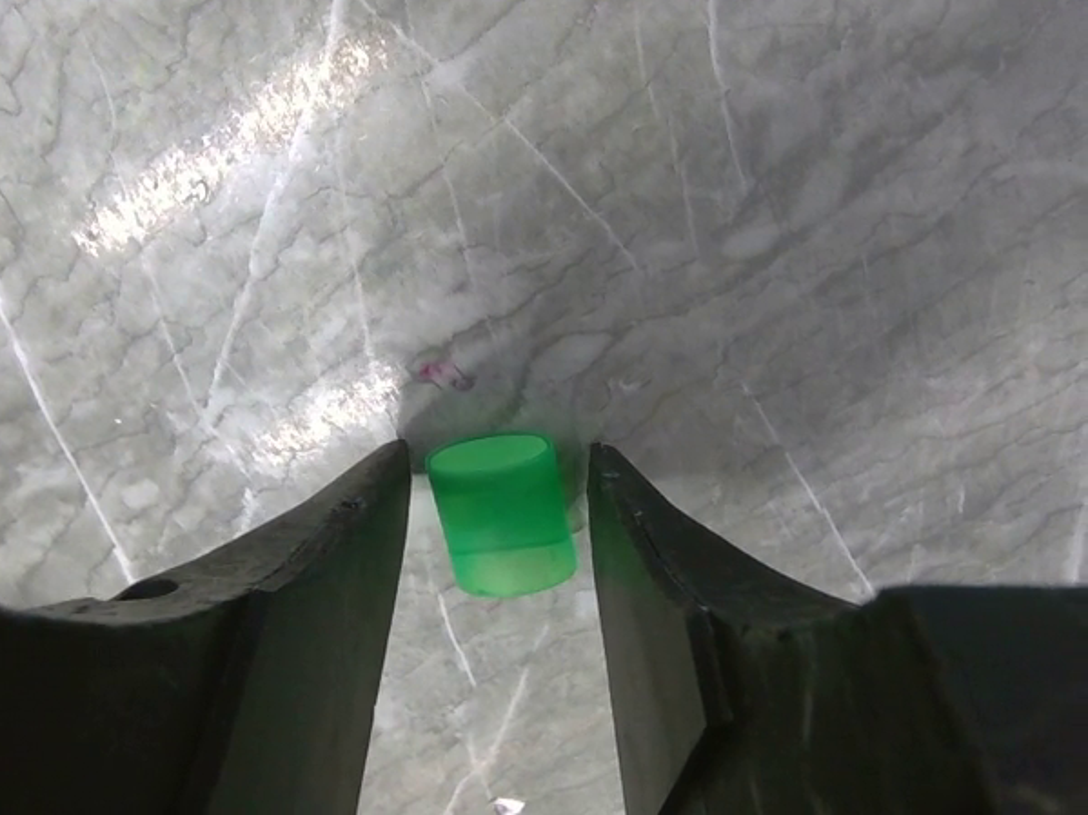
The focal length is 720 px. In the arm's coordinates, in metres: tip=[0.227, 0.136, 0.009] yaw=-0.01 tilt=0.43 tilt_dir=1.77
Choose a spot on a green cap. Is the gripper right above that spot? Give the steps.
Green cap: pixel (496, 487)
Going straight down, the gripper lands at: (495, 465)
Gap right in the image ≈ 0.002 m
Gap up in the image ≈ 0.001 m
Image right, in the arm's axes = (cos(yaw), sin(yaw)) = (cos(-0.01), sin(-0.01)) = (1.000, -0.010)
Image up, in the arm's axes = (-sin(yaw), cos(yaw)) = (0.010, 1.000)
Move = gap right · image right + gap up · image up = 0.002 · (1.000, -0.010) + 0.001 · (0.010, 1.000) = (0.002, 0.001) m
Target = tip + move = (0.227, 0.136) + (0.002, 0.001) = (0.229, 0.137) m
Distance to move = √(0.002² + 0.001²) = 0.002 m
Lined up (within 0.02 m)? 0.002 < 0.02, so yes
